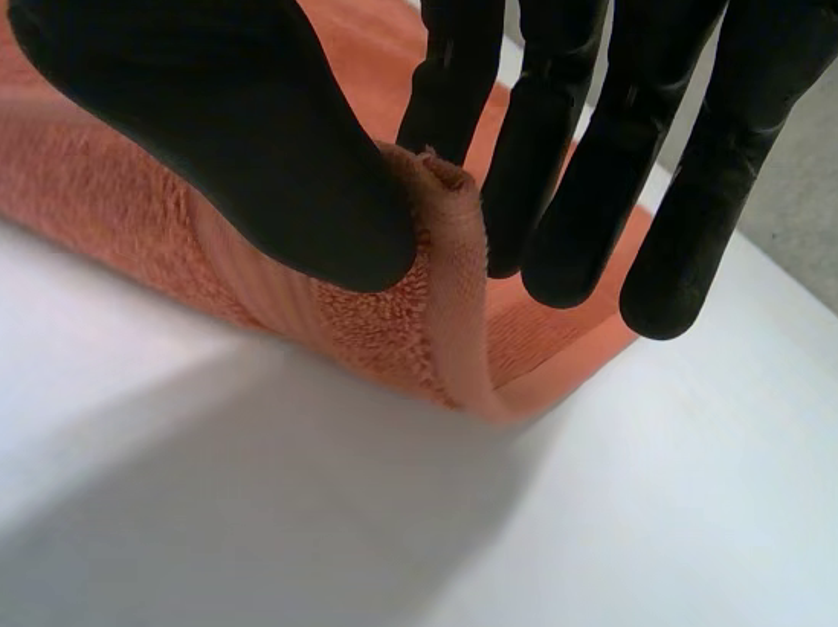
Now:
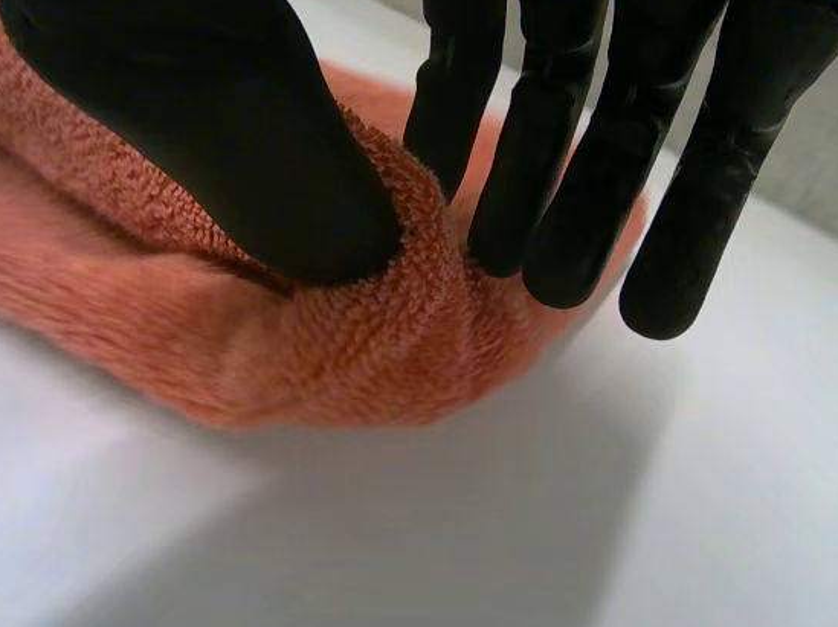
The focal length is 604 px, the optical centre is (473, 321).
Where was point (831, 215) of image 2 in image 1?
hidden
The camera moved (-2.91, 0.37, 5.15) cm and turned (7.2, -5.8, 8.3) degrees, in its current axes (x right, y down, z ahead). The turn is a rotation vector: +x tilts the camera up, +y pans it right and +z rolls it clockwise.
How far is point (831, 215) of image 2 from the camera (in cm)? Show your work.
Same point in image 1: hidden, so can't triangulate
Depth by eye ≈ 53.5 cm
